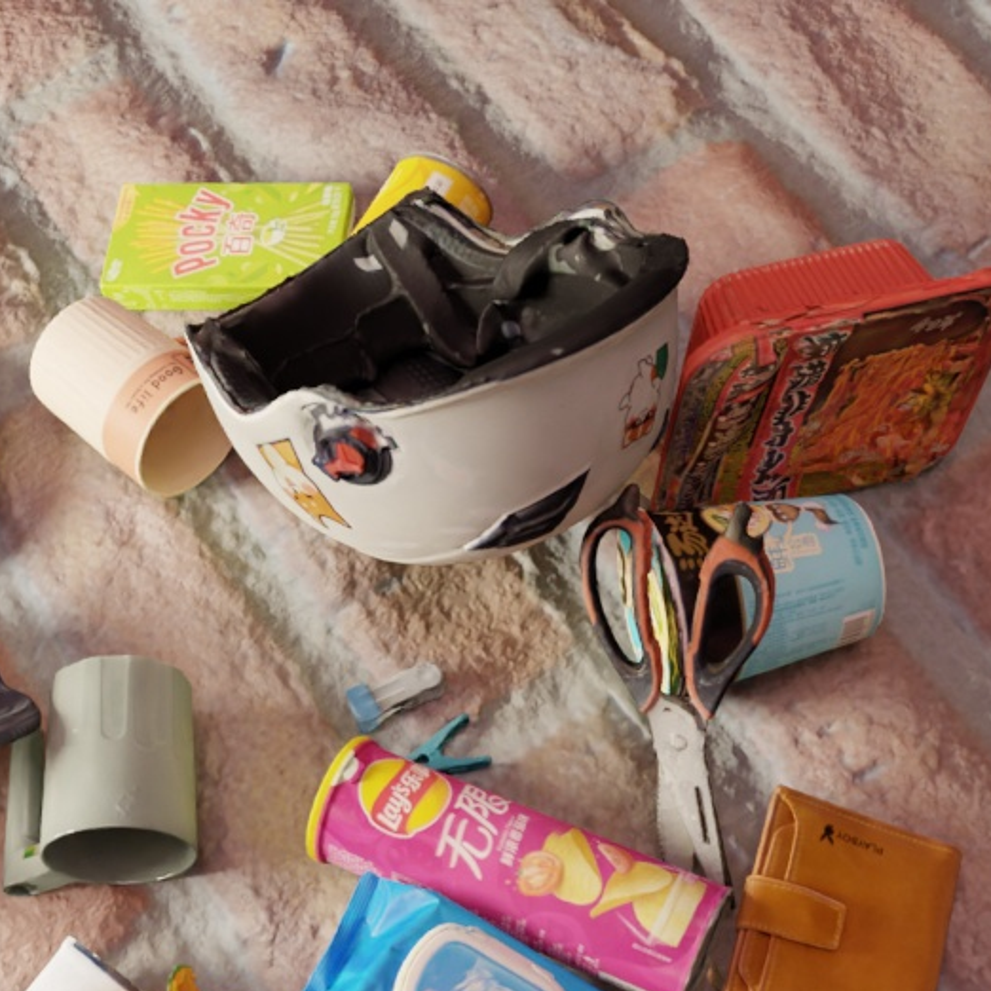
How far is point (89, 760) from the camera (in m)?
0.913
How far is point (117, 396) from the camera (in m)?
1.021
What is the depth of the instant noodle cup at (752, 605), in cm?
93.3
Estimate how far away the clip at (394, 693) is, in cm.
97.9
